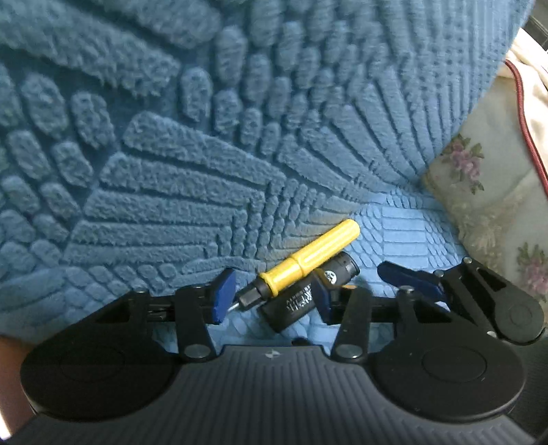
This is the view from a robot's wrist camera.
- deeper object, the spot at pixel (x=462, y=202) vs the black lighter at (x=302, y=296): The spot at pixel (x=462, y=202).
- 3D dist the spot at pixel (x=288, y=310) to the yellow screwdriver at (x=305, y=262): 4 cm.
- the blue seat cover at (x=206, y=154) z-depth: 7 cm.
